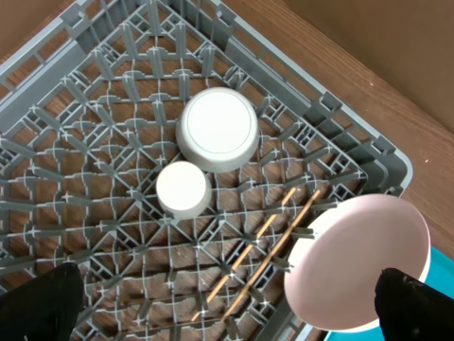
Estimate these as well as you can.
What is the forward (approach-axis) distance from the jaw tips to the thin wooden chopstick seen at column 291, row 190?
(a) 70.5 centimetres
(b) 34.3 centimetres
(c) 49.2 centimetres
(b)
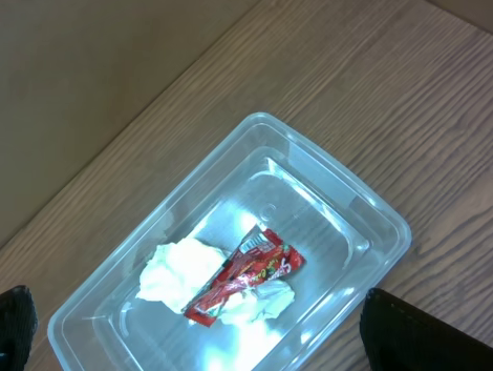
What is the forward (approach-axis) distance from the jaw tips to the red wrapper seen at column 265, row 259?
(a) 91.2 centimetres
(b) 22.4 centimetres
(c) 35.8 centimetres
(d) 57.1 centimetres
(b)
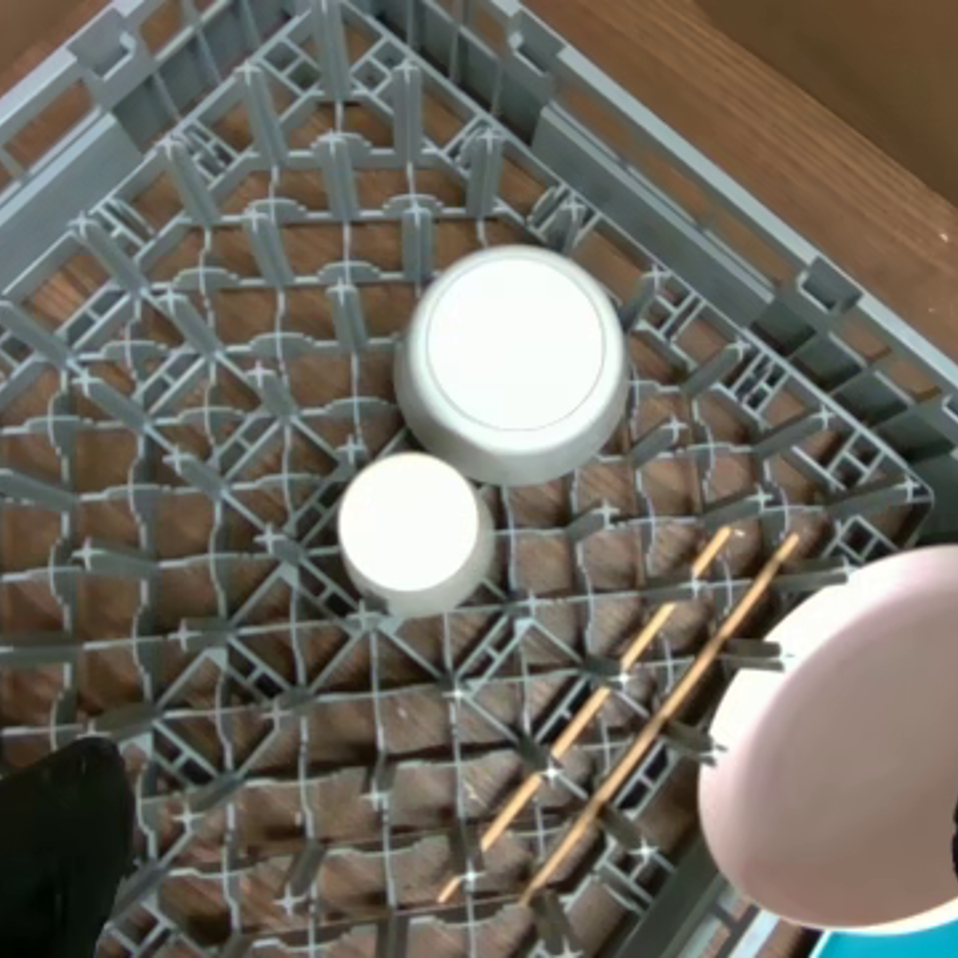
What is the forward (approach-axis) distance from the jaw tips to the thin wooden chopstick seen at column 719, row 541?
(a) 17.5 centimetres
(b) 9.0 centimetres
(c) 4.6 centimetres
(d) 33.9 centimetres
(d)
